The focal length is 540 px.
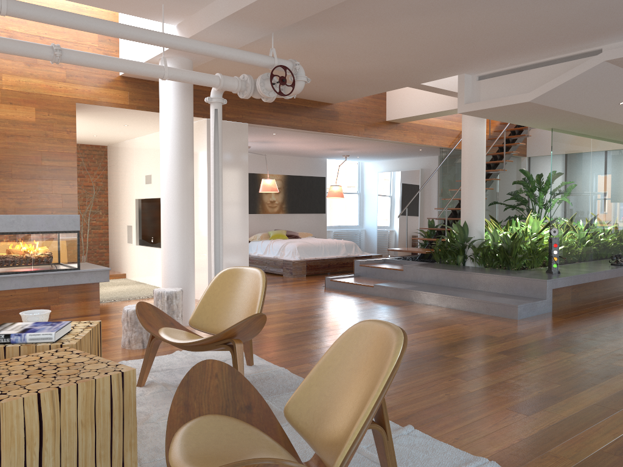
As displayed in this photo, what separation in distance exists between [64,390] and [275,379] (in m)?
1.90

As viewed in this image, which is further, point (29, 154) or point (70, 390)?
point (29, 154)

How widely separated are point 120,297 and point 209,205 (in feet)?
5.54

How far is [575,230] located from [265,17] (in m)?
5.82

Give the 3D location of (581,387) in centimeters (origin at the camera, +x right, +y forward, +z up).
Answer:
(174, 347, -99)

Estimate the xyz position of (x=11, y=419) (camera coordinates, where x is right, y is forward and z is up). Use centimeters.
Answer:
(-98, 176, -61)

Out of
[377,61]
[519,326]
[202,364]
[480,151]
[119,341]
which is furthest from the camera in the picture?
[480,151]

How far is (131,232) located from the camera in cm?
865

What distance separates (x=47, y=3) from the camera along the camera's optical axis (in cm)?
545

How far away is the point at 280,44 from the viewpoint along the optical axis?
16.7 ft

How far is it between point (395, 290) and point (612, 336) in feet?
8.69

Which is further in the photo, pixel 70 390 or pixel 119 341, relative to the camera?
pixel 119 341

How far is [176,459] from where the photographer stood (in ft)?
5.49

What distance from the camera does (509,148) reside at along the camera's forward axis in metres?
9.86

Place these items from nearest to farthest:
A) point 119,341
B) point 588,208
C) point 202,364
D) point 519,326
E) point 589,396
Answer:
point 202,364, point 589,396, point 119,341, point 519,326, point 588,208

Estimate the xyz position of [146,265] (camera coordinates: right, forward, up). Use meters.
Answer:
(-2.51, 8.20, -0.49)

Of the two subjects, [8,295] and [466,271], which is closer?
[8,295]

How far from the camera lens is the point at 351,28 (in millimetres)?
4633

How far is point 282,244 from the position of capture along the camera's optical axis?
9.99 metres

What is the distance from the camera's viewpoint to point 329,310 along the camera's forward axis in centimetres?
617

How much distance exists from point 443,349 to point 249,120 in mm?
4001

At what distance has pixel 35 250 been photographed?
17.9 ft

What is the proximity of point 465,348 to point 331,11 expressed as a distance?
115 inches
